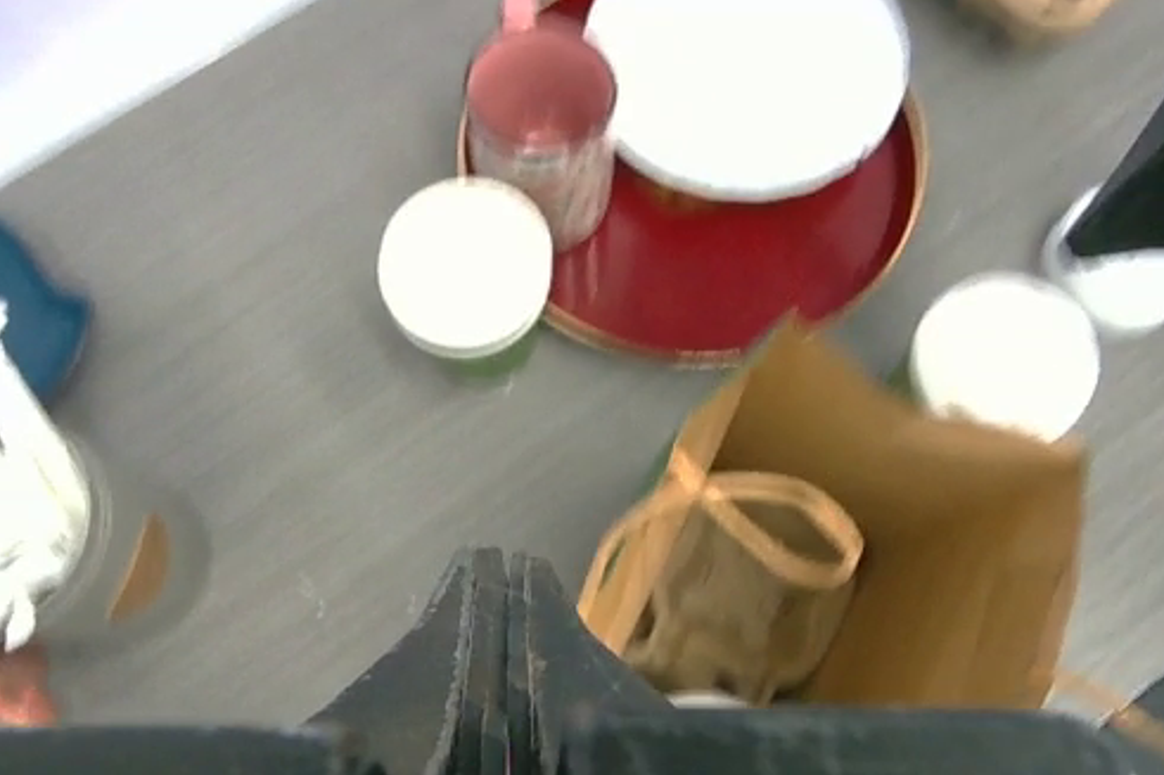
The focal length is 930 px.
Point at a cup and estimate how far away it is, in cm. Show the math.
Position in the image: (539, 93)
Edge pixels: (468, 116), (610, 116)
Size in the image = 610 − 468 = 142 px
Physical size ≈ 7.8 cm
Distance from the camera = focal length × physical size / size in the image = 930 × 7.8 / 142 = 51.1 cm
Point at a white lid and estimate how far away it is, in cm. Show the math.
Position in the image: (465, 252)
Edge pixels: (464, 178), (464, 356)
Size in the image = 356 − 178 = 178 px
Physical size ≈ 9.7 cm
Distance from the camera = focal length × physical size / size in the image = 930 × 9.7 / 178 = 50.7 cm
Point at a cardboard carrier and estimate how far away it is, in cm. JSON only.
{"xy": [849, 607], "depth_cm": 51.9}
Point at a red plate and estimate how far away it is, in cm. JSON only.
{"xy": [681, 278], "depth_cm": 60.9}
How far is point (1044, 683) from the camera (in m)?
0.287
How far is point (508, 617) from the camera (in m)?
0.108
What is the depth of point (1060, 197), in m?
0.619
